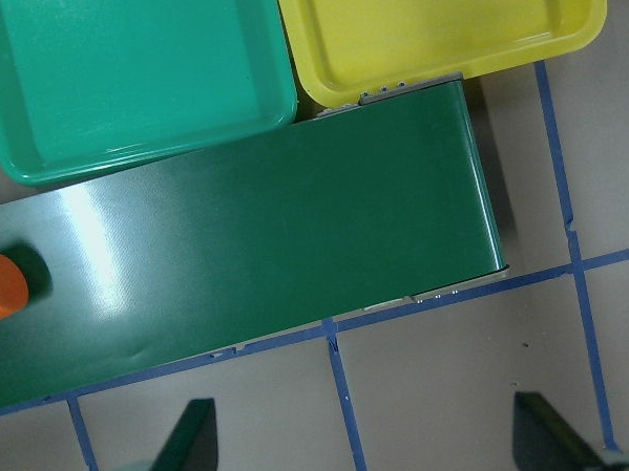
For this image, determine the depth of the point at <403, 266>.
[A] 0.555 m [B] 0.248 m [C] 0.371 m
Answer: C
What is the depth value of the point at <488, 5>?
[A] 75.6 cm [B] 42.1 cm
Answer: B
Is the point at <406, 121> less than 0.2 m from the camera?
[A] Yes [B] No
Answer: B
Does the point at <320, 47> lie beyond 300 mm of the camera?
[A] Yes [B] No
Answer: A
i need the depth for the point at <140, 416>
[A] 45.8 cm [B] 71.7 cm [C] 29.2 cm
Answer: A
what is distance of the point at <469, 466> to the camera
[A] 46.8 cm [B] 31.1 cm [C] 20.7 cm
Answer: A
